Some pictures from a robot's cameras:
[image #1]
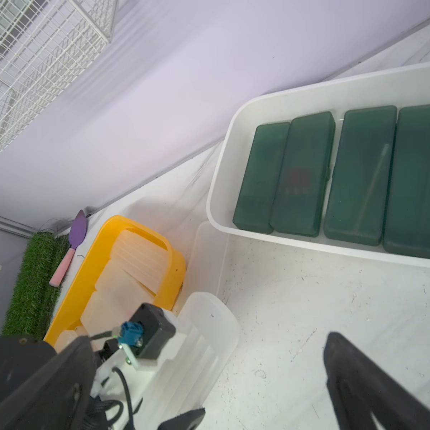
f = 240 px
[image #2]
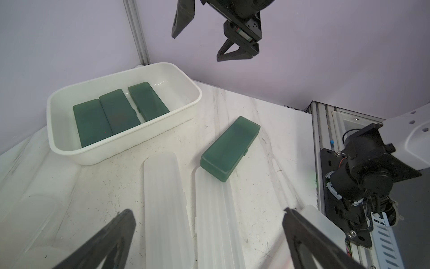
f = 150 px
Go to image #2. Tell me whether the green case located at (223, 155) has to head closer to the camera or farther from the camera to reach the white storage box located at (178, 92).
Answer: farther
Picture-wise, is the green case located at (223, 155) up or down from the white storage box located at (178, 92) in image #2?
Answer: down
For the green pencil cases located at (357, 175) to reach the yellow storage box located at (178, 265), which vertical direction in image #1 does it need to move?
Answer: down
